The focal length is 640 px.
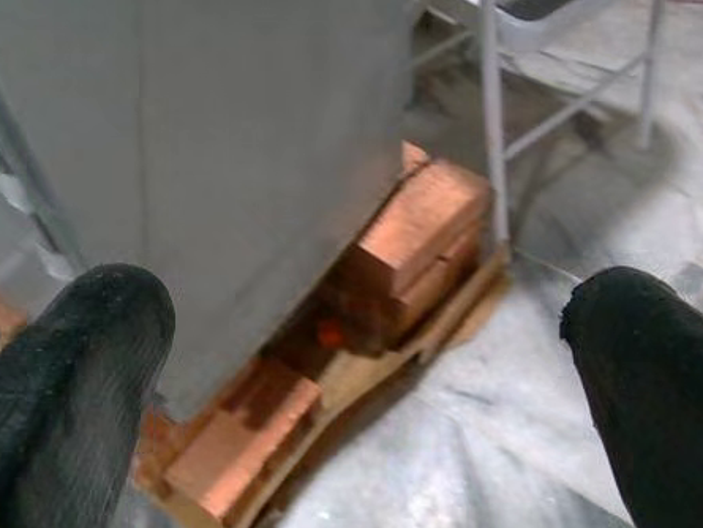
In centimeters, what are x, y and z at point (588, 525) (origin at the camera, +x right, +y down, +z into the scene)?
(29.9, 33.1, 81.2)

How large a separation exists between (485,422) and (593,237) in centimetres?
39.9

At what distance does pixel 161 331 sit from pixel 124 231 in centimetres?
38.9

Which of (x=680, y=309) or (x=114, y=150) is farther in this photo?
(x=114, y=150)

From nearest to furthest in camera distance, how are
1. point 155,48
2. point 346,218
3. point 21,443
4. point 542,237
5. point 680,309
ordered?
point 21,443
point 680,309
point 155,48
point 346,218
point 542,237

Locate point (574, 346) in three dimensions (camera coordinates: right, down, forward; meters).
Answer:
(0.036, 0.013, 0.105)

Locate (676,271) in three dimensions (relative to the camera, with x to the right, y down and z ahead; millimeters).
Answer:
(523, 11, 1040)

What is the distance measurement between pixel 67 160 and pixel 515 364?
72.7 cm

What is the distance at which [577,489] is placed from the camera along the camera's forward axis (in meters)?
0.838

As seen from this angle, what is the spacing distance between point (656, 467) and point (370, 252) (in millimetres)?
757

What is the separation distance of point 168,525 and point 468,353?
0.484 metres

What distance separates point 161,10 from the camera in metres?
0.407

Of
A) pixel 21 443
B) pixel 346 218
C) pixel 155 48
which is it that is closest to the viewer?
pixel 21 443

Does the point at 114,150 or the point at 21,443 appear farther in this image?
the point at 114,150

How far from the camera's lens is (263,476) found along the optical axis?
0.805 meters

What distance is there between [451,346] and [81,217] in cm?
65.9

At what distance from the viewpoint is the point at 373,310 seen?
914 mm

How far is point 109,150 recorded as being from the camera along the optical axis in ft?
1.378

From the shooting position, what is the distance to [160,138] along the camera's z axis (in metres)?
0.454

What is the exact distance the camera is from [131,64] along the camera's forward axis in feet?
1.330

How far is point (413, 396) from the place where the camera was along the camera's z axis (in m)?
0.921

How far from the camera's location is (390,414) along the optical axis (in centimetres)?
90.5
